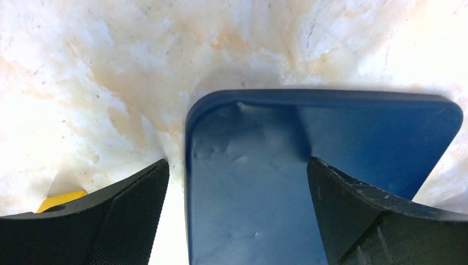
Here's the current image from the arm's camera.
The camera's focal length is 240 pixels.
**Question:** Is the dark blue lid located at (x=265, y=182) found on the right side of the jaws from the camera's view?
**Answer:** Yes

